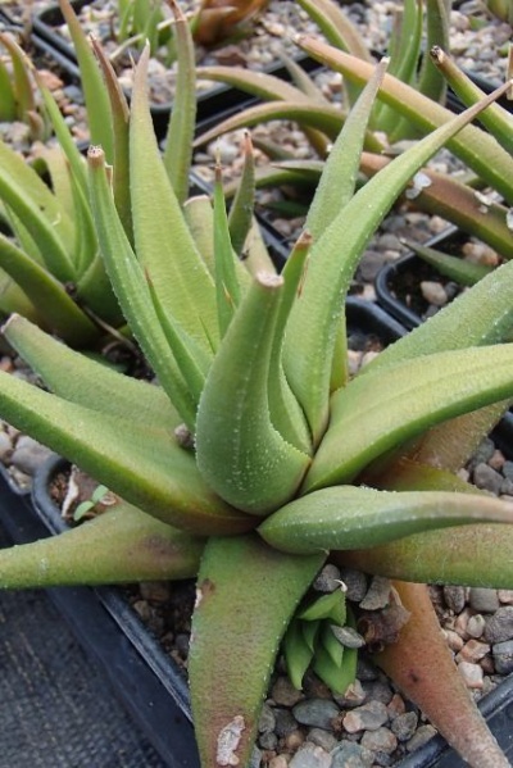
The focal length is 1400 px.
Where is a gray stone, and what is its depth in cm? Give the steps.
Location: (316, 713)
Edges: (293, 712), (339, 713)
Size in pixels = sqrt((339 - 293)^2 + (713 - 712)^2) = 46 px
True size ≈ 1.2 cm
Distance = focal length * true size / size in pixels = 1400 * 1.2 / 46 = 36.5 cm
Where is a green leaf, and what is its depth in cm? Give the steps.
Location: (340, 273)
Edges: (291, 386), (491, 96)
Size in pixels = sqrt((491 - 291)^2 + (386 - 96)^2) = 352 px
True size ≈ 8.6 cm
Distance = focal length * true size / size in pixels = 1400 * 8.6 / 352 = 34.2 cm
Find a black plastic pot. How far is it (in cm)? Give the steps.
Location: (411, 278)
Edges: (387, 310), (455, 227)
Size in pixels = sqrt((455 - 387)^2 + (310 - 227)^2) = 107 px
True size ≈ 3.7 cm
Distance = focal length * true size / size in pixels = 1400 * 3.7 / 107 = 48.4 cm
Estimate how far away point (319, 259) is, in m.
0.345
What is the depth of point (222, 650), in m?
0.331
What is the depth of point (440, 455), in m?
0.365
